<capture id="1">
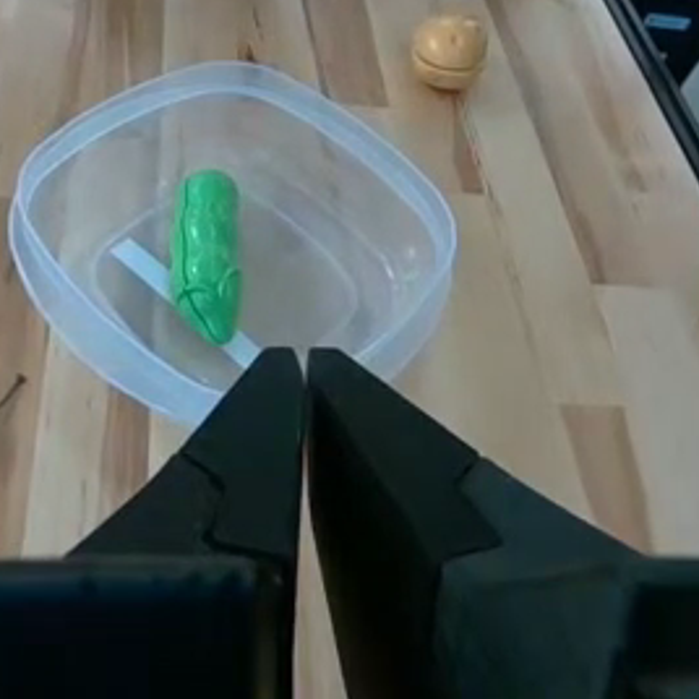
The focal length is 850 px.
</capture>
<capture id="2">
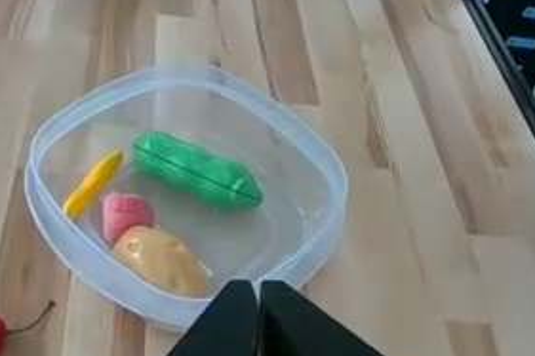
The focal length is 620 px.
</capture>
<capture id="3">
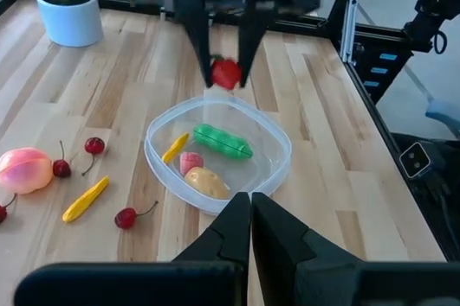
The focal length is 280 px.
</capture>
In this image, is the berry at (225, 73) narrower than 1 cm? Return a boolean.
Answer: false
